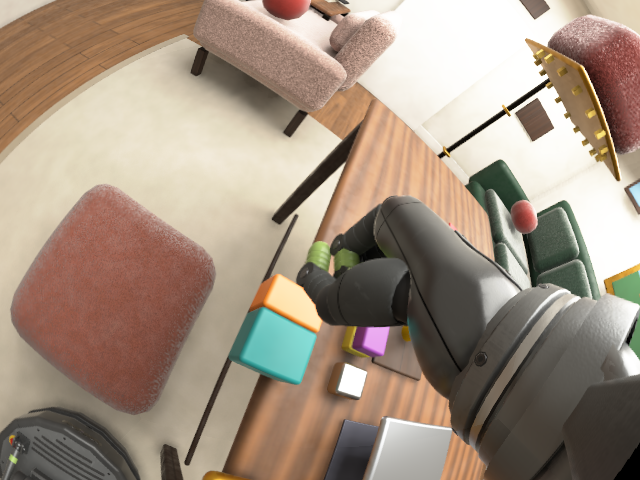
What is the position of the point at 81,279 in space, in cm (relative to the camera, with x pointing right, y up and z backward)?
(-63.5, -10.5, -49.7)

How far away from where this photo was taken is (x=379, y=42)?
0.94 m

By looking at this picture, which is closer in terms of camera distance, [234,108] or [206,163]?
[206,163]

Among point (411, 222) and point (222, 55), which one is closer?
point (411, 222)

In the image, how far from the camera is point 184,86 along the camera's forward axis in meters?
1.26

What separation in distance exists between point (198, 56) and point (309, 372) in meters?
1.73

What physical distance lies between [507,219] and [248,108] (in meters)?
2.22

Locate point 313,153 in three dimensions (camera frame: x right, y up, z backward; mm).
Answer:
(-41, 551, -1623)

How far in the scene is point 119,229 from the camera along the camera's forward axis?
1.987 feet

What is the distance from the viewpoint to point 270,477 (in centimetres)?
21.6

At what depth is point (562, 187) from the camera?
240.3 cm

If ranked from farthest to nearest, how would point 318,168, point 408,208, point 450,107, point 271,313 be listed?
point 450,107 → point 318,168 → point 271,313 → point 408,208

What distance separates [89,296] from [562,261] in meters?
2.85

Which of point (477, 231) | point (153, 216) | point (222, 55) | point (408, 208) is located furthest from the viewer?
point (222, 55)

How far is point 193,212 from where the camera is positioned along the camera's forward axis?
3.468 ft

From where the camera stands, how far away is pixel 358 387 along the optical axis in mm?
299

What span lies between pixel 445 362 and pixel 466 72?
2978mm

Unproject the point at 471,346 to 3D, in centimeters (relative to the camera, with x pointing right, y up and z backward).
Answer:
(4.2, -2.9, -6.1)

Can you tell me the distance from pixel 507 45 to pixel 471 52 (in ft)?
1.33

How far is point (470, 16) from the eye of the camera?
1545 millimetres

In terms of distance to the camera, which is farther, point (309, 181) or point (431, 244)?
point (309, 181)

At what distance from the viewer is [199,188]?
1.11 meters

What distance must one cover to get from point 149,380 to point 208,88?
156.8 cm
